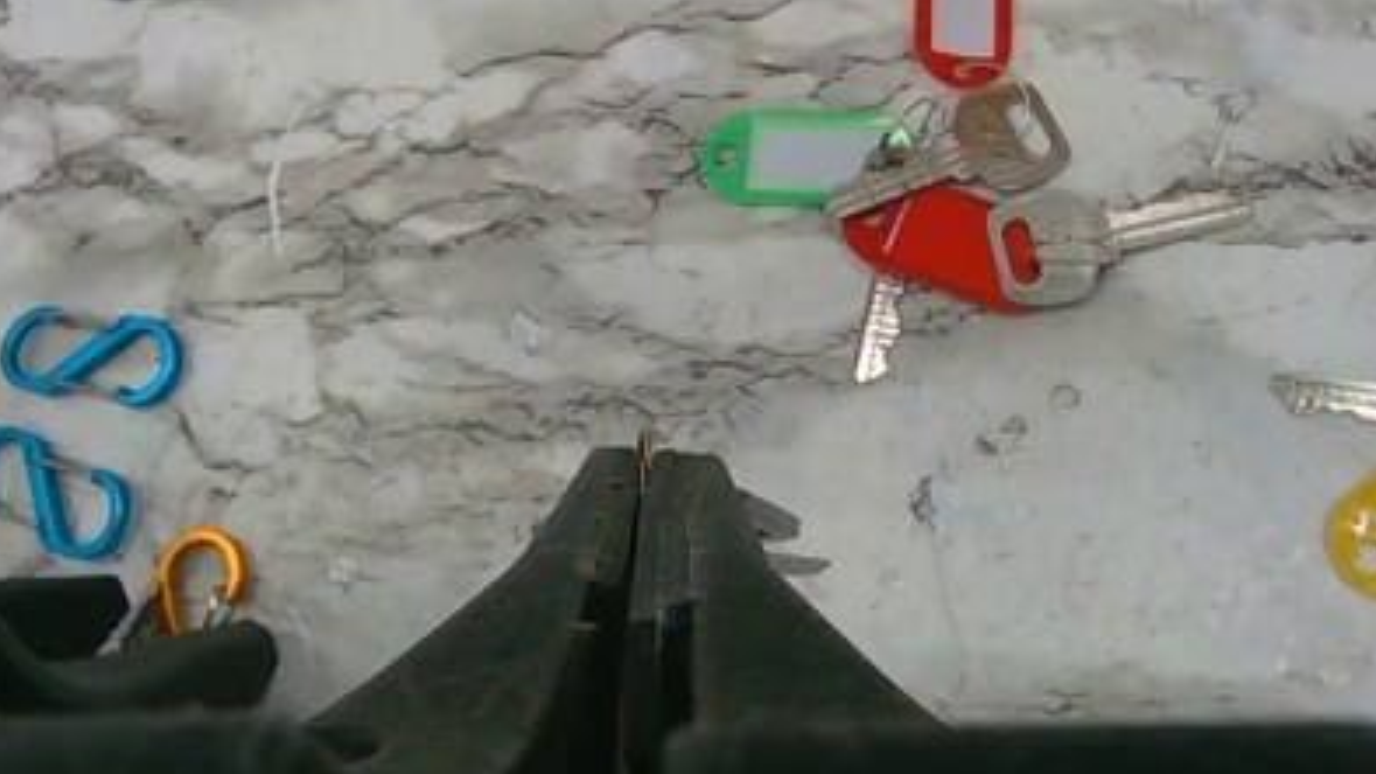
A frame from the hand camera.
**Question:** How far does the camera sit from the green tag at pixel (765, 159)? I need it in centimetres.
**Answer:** 31.2

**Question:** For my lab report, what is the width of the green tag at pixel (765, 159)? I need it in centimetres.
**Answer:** 2.2

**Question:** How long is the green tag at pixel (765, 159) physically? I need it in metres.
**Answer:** 0.039

